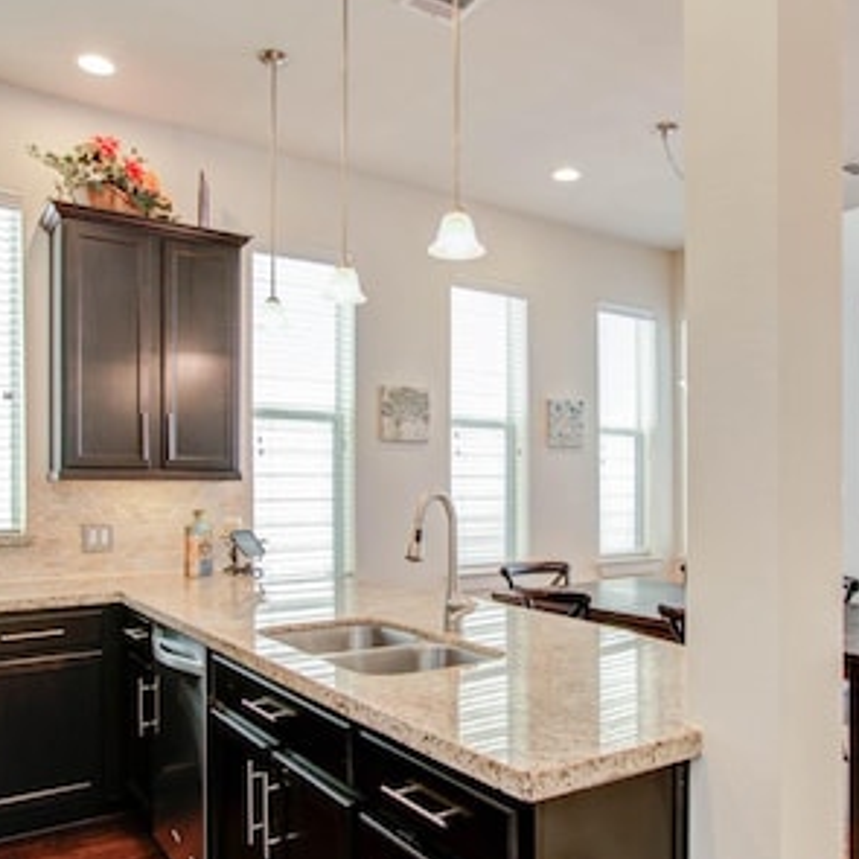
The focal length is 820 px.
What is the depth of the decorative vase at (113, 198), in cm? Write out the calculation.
Opposite edges: (81, 196), (139, 211)
Physical size ≈ 25.7 cm
Size in the image = √((139 - 81)² + (211 - 196)²) = 60 px
Depth = focal length × physical size / size in the image = 820 × 25.7 / 60 = 351.2 cm
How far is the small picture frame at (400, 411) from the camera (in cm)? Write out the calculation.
Opposite edges: (404, 385), (404, 444)
Physical size ≈ 34.0 cm
Size in the image = 444 - 385 = 59 px
Depth = focal length × physical size / size in the image = 820 × 34.0 / 59 = 472.5 cm
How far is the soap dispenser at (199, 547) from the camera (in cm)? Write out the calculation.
Opposite edges: (199, 508), (199, 577)
Physical size ≈ 33.2 cm
Size in the image = 577 - 508 = 69 px
Depth = focal length × physical size / size in the image = 820 × 33.2 / 69 = 394.6 cm
